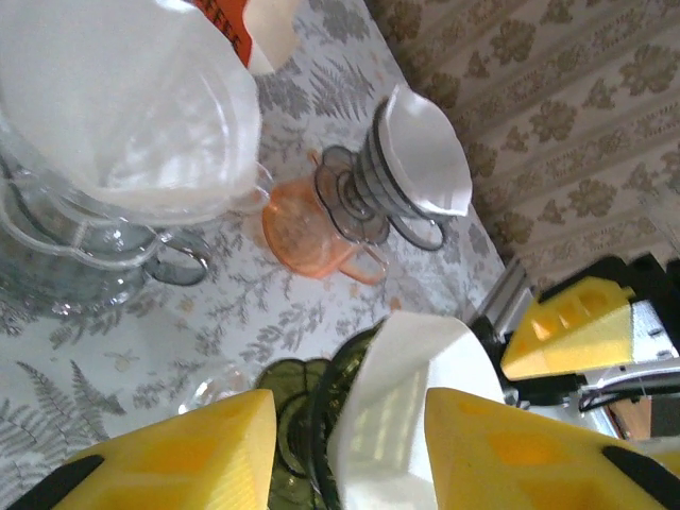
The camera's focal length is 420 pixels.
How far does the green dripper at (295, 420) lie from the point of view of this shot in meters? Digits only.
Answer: 0.243
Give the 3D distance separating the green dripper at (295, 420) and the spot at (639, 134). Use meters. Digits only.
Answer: 0.641
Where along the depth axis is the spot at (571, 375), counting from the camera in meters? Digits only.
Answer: 0.420
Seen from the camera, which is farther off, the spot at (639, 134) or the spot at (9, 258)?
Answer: spot at (639, 134)
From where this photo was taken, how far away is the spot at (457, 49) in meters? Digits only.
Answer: 0.699
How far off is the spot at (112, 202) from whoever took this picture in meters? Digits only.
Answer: 0.142
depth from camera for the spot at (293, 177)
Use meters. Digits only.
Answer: 0.456
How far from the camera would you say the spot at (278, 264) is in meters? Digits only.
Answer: 0.406
